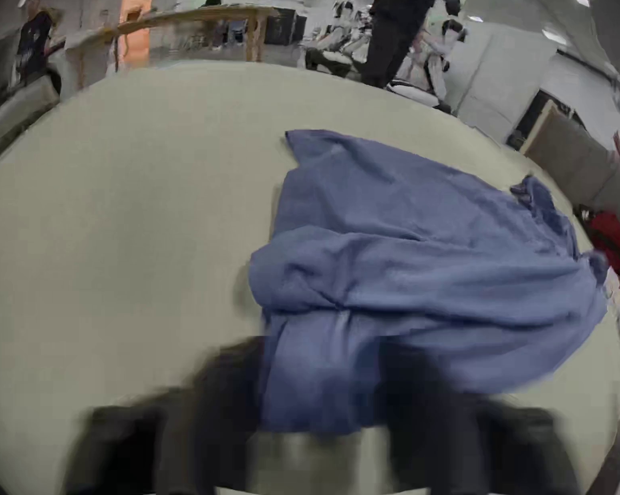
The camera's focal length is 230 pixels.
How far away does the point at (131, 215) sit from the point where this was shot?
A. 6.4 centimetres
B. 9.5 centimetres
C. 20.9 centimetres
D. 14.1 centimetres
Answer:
D
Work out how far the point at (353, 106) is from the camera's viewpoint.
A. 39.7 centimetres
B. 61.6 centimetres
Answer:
A
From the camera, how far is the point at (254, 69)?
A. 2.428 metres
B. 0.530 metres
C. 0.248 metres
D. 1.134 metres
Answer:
B
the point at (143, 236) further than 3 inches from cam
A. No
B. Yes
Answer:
B
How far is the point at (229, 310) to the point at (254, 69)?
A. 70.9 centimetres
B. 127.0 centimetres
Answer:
A
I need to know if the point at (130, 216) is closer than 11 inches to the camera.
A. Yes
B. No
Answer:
A
